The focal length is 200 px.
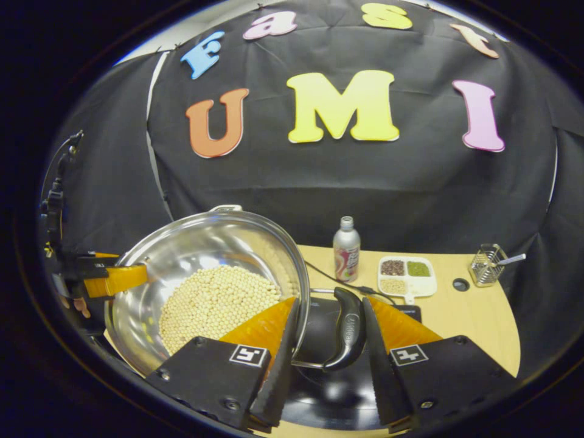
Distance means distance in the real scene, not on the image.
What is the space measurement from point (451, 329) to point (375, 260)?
0.326m

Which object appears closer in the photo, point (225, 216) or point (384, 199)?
point (225, 216)

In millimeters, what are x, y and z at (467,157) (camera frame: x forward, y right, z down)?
(394, 538, -234)

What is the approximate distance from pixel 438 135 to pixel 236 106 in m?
0.689

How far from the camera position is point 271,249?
21.5 centimetres

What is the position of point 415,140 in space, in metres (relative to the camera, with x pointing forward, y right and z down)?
(0.458, 0.360, -0.278)

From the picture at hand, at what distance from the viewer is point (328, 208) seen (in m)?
0.673

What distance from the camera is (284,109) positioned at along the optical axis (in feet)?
1.810

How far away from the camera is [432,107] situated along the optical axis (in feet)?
1.241

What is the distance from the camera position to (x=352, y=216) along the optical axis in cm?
65.6

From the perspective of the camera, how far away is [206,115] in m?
0.601

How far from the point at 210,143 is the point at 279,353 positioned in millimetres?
771

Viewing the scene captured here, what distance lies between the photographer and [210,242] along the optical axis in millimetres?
261

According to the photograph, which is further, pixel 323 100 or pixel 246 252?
pixel 323 100

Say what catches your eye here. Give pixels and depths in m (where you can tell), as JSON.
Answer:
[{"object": "wire holder", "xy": [484, 264]}, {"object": "black induction cooktop", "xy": [332, 395]}, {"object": "divided dish", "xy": [405, 276], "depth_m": 0.429}, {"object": "bottle", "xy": [347, 249], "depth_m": 0.425}, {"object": "cable", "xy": [326, 276]}]

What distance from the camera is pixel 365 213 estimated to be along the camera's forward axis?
24.87 inches

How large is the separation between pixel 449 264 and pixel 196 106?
1.105 meters

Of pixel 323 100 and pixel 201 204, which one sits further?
pixel 201 204
